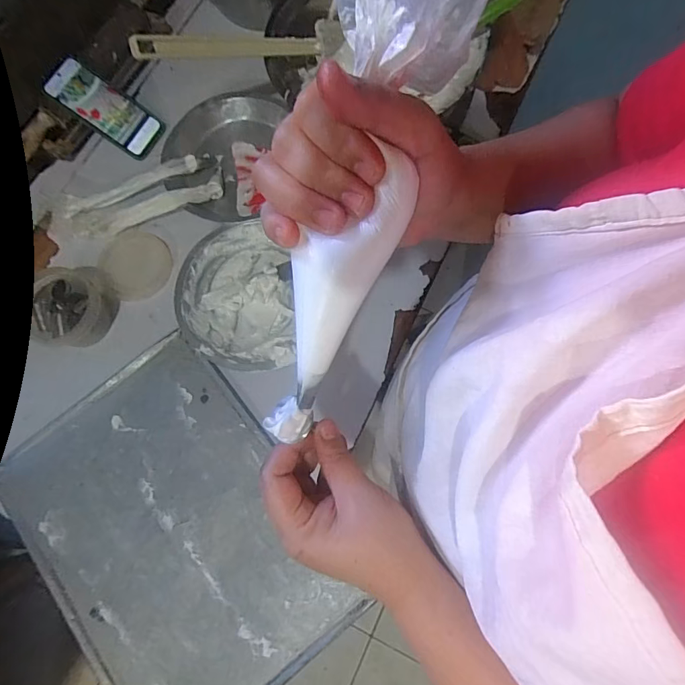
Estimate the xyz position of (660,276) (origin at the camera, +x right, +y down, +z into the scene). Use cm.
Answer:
(11.9, -2.5, 16.5)

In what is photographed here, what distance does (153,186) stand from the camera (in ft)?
2.278

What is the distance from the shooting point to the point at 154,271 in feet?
2.290

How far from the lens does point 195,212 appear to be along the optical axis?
2.242 feet

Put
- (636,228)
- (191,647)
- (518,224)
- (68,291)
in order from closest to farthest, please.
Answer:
1. (636,228)
2. (518,224)
3. (191,647)
4. (68,291)

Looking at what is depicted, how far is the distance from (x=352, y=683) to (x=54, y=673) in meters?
0.856

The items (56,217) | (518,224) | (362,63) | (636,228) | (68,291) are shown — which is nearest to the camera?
(636,228)

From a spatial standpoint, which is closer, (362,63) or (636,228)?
(636,228)

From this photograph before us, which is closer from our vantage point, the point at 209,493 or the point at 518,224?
the point at 518,224

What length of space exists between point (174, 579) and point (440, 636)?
1.417ft

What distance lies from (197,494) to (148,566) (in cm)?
10.7

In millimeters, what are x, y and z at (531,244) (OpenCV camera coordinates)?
(96, -50, 224)

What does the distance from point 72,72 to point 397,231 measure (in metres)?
0.749

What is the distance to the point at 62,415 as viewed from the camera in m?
0.634

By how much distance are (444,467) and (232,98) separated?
0.714 metres

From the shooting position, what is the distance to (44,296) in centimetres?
61.8

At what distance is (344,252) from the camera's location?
0.227 m

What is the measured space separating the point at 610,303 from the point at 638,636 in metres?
0.113

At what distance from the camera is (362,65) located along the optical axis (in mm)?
207

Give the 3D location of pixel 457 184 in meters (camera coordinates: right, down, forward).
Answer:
(0.066, -0.091, 0.254)

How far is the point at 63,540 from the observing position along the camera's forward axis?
58.9 cm

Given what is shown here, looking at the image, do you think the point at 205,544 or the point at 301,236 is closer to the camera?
the point at 301,236

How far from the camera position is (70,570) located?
579mm
